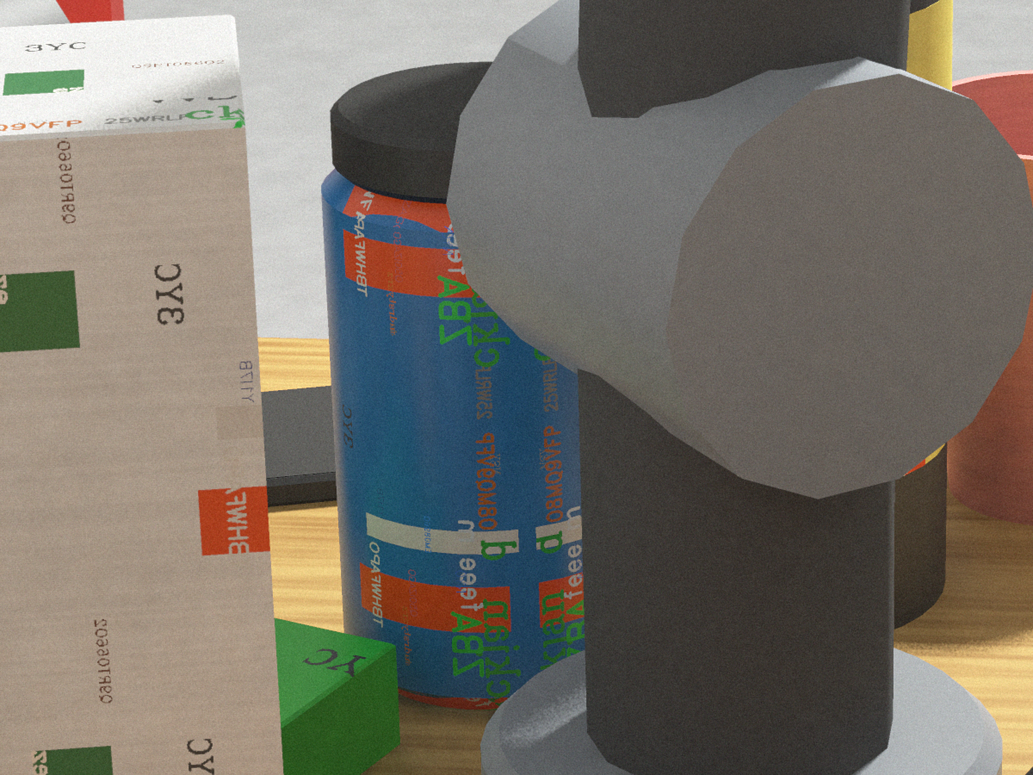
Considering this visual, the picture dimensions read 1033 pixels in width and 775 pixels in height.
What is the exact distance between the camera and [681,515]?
0.738 meters

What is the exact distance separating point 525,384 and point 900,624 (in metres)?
0.130

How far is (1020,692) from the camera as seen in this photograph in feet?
2.879

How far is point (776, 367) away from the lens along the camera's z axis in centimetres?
70.6

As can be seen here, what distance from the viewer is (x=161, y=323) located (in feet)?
2.055

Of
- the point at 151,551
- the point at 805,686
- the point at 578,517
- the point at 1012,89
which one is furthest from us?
the point at 1012,89

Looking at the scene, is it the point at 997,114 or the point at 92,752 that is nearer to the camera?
the point at 92,752

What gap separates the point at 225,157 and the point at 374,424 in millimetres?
244

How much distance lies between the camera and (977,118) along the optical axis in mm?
710

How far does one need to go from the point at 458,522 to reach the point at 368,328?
4.9 centimetres

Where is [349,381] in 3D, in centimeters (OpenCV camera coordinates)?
(-3.8, -0.1, 86.0)

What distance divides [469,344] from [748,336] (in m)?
0.148

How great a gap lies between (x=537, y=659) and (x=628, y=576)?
0.120 m

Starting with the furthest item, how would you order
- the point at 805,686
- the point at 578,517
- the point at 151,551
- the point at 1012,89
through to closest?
the point at 1012,89 → the point at 578,517 → the point at 805,686 → the point at 151,551

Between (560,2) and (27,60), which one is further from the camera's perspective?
(560,2)

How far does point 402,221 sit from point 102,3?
205.0 centimetres

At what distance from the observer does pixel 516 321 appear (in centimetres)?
76.8

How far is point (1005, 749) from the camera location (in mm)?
850

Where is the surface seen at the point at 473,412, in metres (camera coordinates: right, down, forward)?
(-0.010, 0.006, 0.844)

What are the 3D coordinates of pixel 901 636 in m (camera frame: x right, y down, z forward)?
(0.094, 0.061, 0.909)

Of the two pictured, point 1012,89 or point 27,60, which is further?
point 1012,89

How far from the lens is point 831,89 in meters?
0.692

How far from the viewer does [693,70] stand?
706mm
